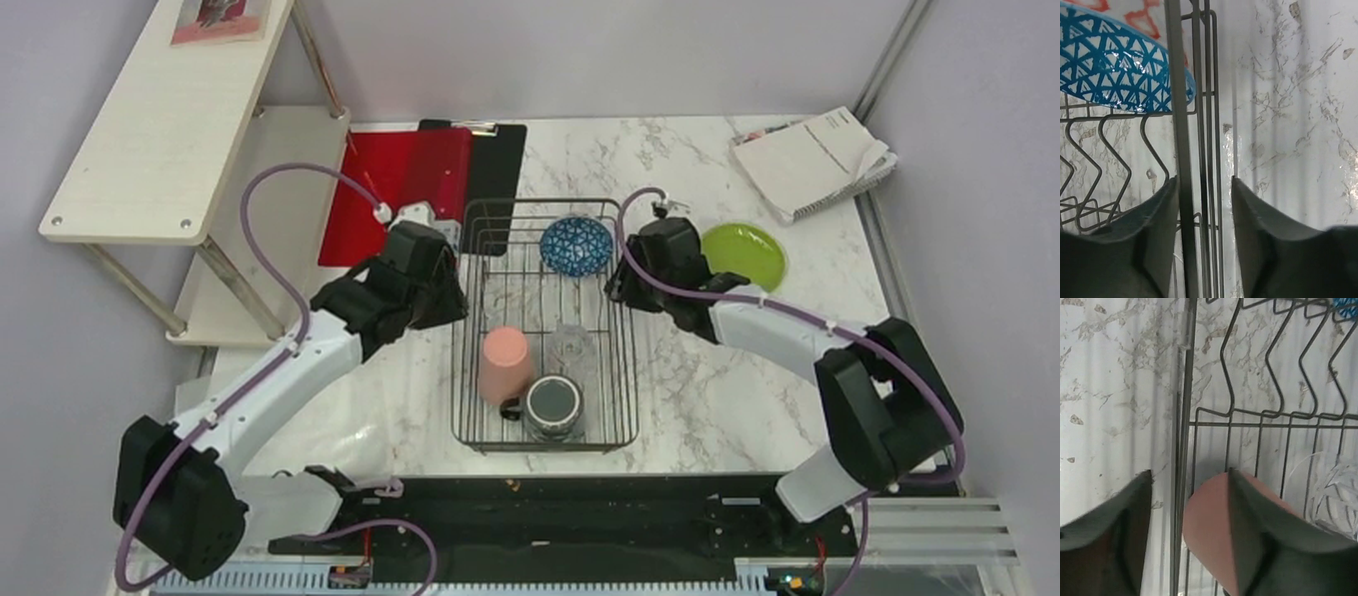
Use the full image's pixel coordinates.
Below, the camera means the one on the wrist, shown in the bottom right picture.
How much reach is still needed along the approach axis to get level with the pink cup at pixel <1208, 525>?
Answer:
0.7 in.
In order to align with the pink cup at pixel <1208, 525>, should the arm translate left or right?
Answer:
Right.
